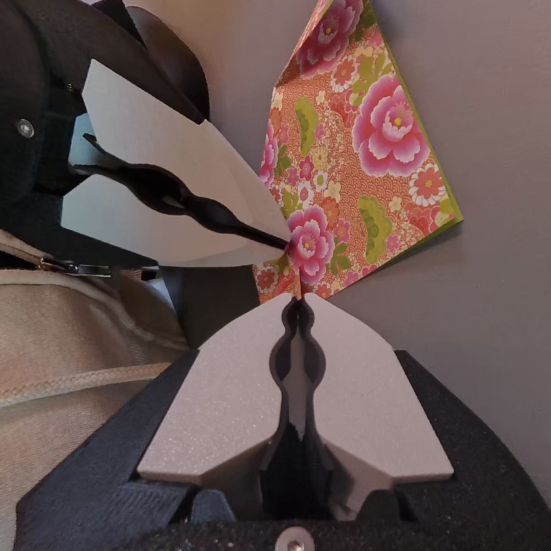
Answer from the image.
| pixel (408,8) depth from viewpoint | 11.4 cm |
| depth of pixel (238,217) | 14.5 cm |
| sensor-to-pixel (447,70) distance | 10.3 cm |
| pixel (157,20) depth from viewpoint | 26.7 cm |
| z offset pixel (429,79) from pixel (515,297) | 2.4 cm |
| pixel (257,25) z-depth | 18.2 cm |
